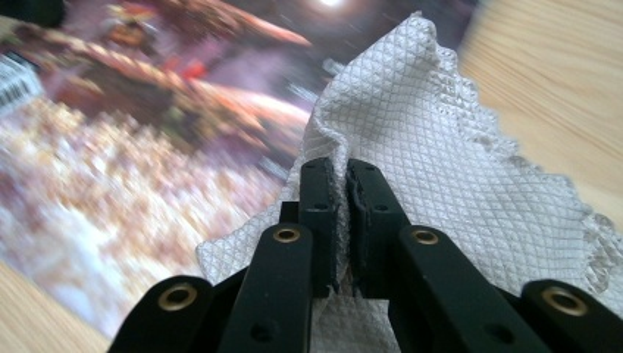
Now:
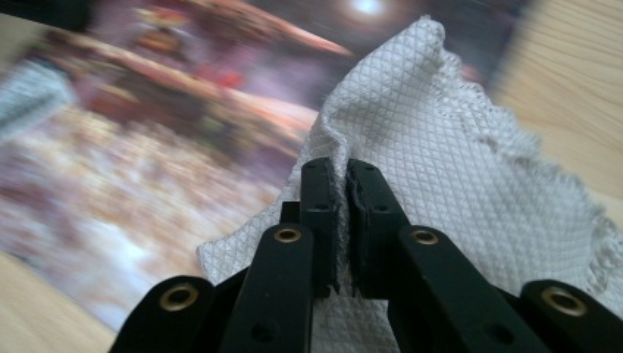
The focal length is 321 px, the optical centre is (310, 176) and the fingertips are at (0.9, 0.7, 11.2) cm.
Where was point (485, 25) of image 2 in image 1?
[443, 14]
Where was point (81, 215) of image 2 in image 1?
[46, 201]
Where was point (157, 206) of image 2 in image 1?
[121, 192]
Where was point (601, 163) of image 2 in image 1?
[556, 146]
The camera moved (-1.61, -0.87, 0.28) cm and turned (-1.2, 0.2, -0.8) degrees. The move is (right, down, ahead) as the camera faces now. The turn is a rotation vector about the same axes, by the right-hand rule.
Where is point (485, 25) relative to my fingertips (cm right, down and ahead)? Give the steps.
In image 1: (443, 14)
Lens distortion: small
With the camera's turn undone = (443, 14) rotated by (1.2, -0.2, 0.8) degrees = (445, 8)
Shift in x = 445 - 485 = -40 px
Pixels from centre = 445 - 310 = 135 px
Depth = (focal length * move right - pixels from centre * move ahead) / shift = (321 * (-1.61) - 135 * 0.28) / (-40) = (-516.81 - 37.8) / (-40) = -554.61 / (-40) = 13.9 cm
Right of the camera = (x - centre x) * depth / focal length = (485 - 310) * 13.9 / 321 = 7.6 cm
Down from the camera = (y - centre y) * depth / focal length = (25 - 176) * 13.9 / 321 = -6.5 cm
From the fingertips = (right, down, depth) - fingertips = (7.6, -6.5, 13.9) - (0.9, 0.7, 11.2) = (6.7, -7.2, 2.7) cm
Is that point where the fingertips would close? no
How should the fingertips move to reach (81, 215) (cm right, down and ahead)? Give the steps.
In image 1: (46, 201)
Lens distortion: small
With the camera's turn undone = (46, 201) rotated by (1.2, -0.2, 0.8) degrees = (44, 191)
Shift in x = 44 - 81 = -37 px
Pixels from centre = 44 - 310 = -266 px
Depth = (focal length * move right - pixels from centre * move ahead) / shift = (321 * (-1.61) - (-266) * 0.28) / (-37) = (-516.81 - (-74.48)) / (-37) = -442.33 / (-37) = 12.0 cm
Right of the camera = (x - centre x) * depth / focal length = (81 - 310) * 12.0 / 321 = -8.6 cm
Down from the camera = (y - centre y) * depth / focal length = (215 - 176) * 12.0 / 321 = 1.5 cm
From the fingertips = (right, down, depth) - fingertips = (-8.6, 1.5, 12.0) - (0.9, 0.7, 11.2) = (-9.5, 0.8, 0.8) cm
Is that point where the fingertips would close? no
